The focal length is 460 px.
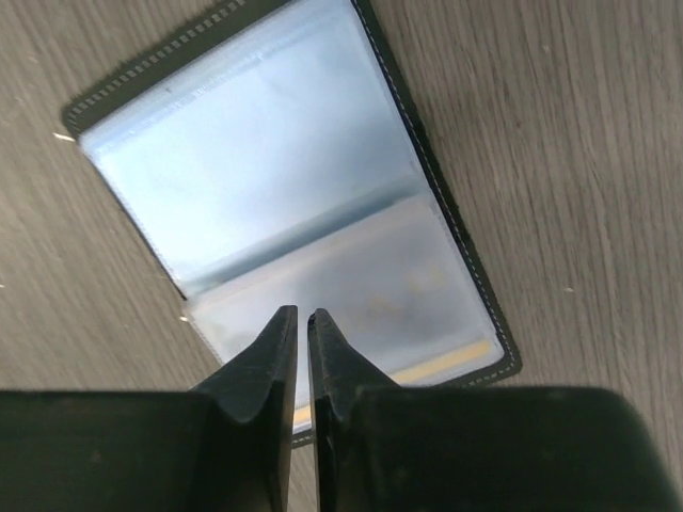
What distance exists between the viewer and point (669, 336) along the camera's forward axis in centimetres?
17.1

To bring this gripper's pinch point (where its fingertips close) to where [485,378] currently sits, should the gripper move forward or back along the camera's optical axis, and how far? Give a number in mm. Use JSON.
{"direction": "forward", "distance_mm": 26}

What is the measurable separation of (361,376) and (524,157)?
9.8cm

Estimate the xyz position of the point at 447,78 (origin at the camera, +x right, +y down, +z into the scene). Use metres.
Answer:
(0.032, -0.054, 0.142)

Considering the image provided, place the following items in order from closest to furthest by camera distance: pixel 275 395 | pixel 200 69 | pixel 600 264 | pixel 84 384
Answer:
pixel 275 395 < pixel 200 69 < pixel 600 264 < pixel 84 384

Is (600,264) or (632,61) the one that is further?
(600,264)

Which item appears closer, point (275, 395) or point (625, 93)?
point (275, 395)

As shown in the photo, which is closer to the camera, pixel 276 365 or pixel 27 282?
pixel 276 365

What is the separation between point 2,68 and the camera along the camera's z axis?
0.478 feet

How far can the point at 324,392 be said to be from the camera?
8.1cm

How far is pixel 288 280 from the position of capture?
157 mm

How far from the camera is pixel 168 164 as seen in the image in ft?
0.477

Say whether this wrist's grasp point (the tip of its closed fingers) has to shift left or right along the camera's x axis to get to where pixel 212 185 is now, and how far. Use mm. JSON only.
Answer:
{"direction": "left", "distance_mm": 28}

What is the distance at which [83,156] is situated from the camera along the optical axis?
0.155 metres

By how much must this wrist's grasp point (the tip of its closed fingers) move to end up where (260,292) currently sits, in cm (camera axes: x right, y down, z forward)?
(-1.5, -0.7, 1.1)

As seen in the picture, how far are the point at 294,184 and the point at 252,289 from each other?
40 millimetres

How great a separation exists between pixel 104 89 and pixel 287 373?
0.356ft

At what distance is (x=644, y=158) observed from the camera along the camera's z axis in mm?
149

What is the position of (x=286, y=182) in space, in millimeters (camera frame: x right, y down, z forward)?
(-18, -23, 146)

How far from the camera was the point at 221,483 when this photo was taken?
0.050 meters

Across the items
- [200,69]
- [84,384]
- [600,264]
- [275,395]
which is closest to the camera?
[275,395]

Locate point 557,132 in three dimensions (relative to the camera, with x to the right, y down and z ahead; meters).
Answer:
(0.066, -0.038, 0.147)

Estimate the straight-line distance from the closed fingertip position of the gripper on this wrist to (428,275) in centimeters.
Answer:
4.4

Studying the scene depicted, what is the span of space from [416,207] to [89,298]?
0.131 metres

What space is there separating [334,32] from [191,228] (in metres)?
0.076

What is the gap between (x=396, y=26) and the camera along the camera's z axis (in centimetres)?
13.8

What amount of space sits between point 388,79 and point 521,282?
0.083m
